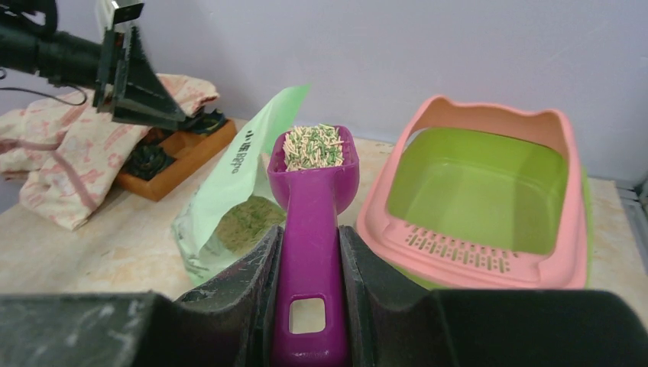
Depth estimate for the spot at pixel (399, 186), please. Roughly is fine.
59cm

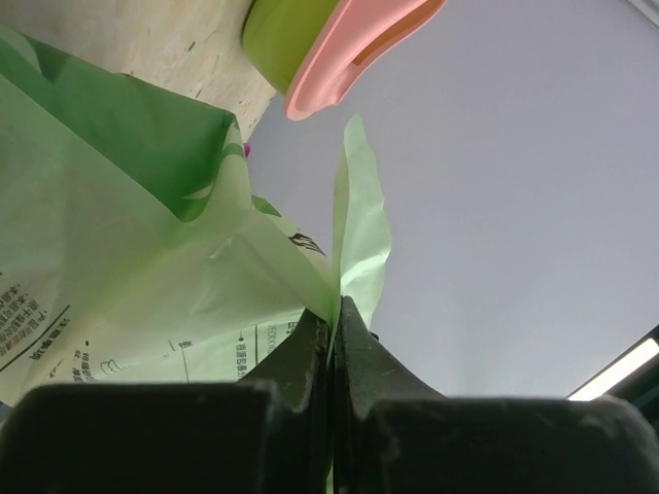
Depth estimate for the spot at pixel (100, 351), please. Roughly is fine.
15cm

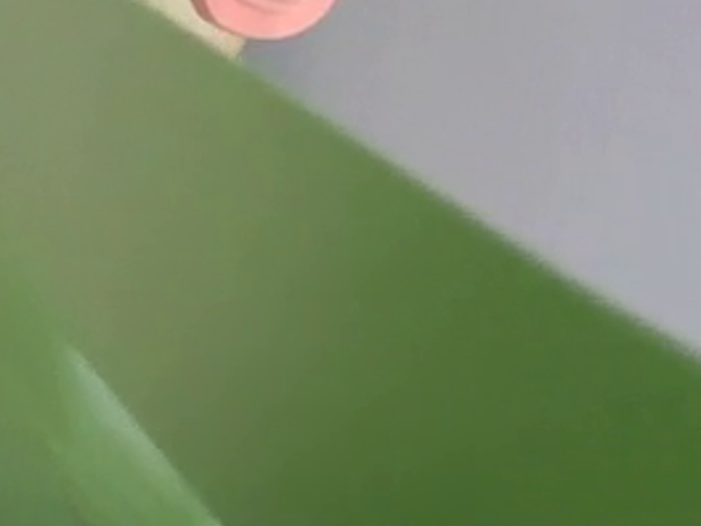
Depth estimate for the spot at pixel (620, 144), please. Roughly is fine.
90cm

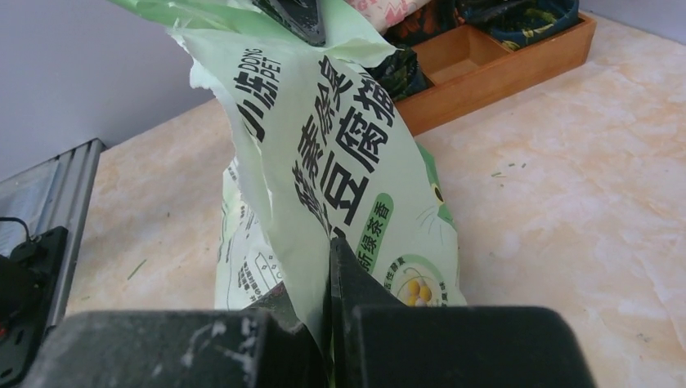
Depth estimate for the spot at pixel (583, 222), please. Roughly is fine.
27cm

